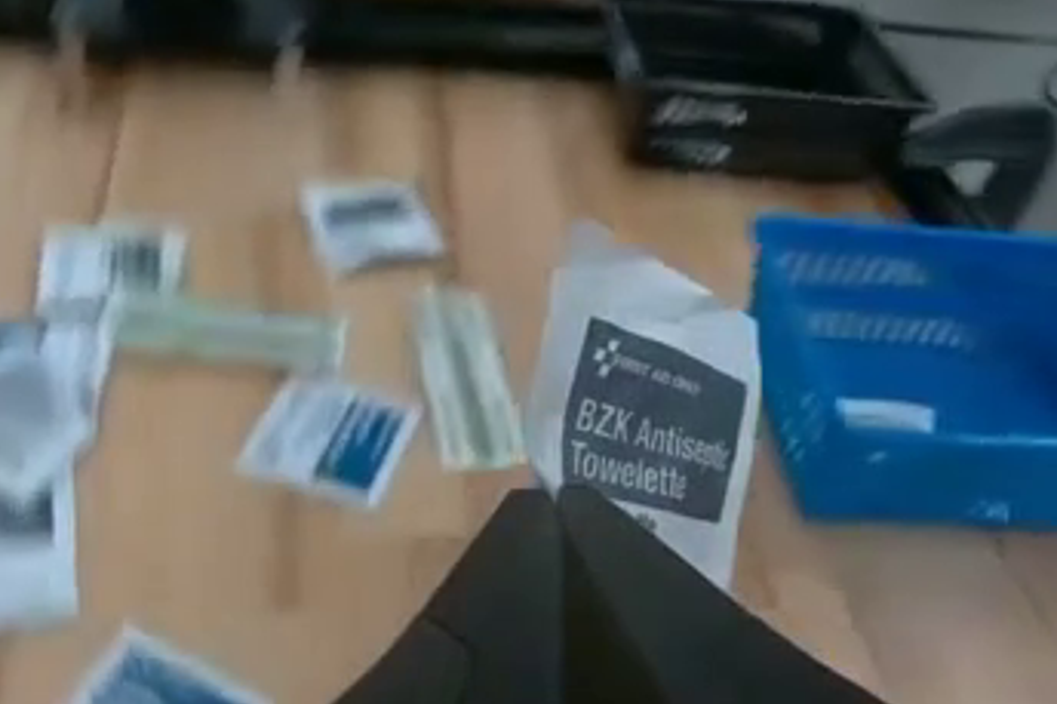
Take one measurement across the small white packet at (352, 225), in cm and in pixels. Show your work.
True span ~ 5.2 cm
Opposite edges: (313, 233), (427, 211)
Apparent span = sqrt((427 - 313)**2 + (233 - 211)**2) = 116 px
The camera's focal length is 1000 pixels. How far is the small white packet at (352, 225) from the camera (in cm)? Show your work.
Depth = focal length * true span / apparent span = 1000 * 5.2 / 116 = 44.8 cm
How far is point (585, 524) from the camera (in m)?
0.093
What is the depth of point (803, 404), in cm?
33.0
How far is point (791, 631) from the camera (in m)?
0.309
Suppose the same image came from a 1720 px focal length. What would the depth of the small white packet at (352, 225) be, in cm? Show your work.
Depth = focal length * true span / apparent span = 1720 * 5.2 / 116 = 77.1 cm
